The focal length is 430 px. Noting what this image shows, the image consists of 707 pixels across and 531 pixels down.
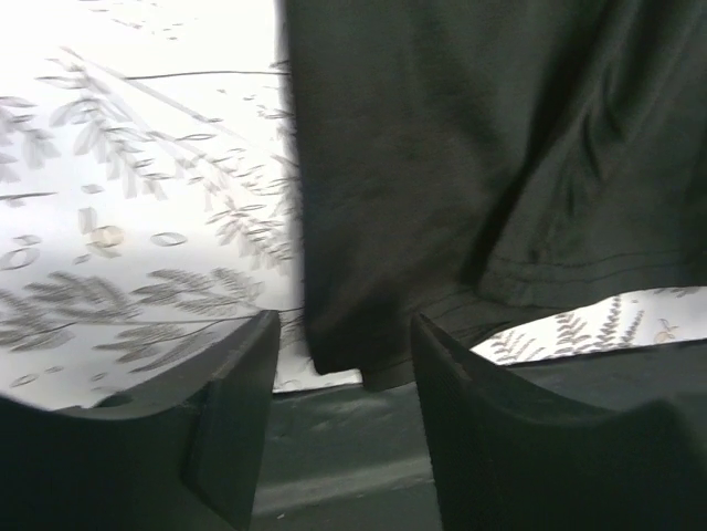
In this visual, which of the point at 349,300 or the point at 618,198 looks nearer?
the point at 349,300

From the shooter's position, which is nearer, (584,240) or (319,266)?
(319,266)

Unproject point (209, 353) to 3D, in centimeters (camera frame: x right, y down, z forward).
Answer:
(-3.2, 2.0, 10.2)

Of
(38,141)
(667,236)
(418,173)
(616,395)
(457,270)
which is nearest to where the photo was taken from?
(38,141)

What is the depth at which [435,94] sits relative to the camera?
0.14m

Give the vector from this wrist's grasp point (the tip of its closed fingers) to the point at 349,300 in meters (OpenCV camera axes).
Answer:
(0.003, -0.007, 0.006)

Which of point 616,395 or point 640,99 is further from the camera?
point 616,395

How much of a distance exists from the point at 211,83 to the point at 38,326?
87mm

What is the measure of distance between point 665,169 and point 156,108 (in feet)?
0.65

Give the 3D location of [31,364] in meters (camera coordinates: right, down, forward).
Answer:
(-0.096, 0.029, 0.130)

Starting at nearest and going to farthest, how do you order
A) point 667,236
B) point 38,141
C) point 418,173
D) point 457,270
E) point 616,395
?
1. point 38,141
2. point 418,173
3. point 457,270
4. point 667,236
5. point 616,395

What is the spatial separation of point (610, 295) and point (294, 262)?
14.8cm

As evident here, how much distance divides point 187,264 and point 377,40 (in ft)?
0.29

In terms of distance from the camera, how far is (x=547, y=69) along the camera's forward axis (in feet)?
0.47

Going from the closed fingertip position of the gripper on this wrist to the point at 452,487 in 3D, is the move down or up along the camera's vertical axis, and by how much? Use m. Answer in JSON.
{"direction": "down", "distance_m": 0.025}

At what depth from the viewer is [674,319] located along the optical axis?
0.23 m

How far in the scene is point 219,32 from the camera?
4.41 inches

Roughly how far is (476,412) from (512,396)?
1.1cm

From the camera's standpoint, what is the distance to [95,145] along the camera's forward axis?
4.46 inches

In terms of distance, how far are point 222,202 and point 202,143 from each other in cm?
1.8

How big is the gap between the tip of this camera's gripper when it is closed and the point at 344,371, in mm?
30

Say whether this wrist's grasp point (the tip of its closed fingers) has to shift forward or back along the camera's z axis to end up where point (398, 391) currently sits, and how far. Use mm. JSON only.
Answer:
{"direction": "forward", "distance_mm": 36}

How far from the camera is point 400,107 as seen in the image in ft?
0.44

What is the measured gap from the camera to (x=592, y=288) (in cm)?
18.9

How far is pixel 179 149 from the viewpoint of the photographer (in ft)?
0.40

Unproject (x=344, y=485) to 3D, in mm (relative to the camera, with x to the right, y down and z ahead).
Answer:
(0, 99, 199)

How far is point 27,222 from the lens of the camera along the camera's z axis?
11.5 cm
